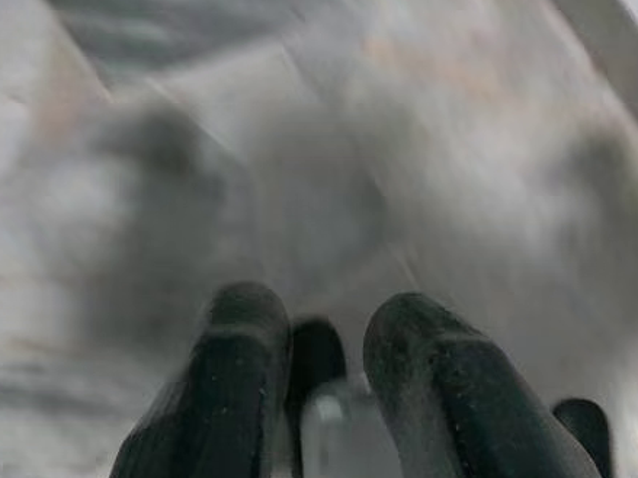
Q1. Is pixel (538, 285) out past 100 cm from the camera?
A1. no

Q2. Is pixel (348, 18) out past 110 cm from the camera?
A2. no

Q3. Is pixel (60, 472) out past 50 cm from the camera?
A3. yes

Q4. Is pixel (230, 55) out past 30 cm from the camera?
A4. yes

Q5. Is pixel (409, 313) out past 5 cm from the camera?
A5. yes

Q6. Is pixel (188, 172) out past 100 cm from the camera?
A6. no

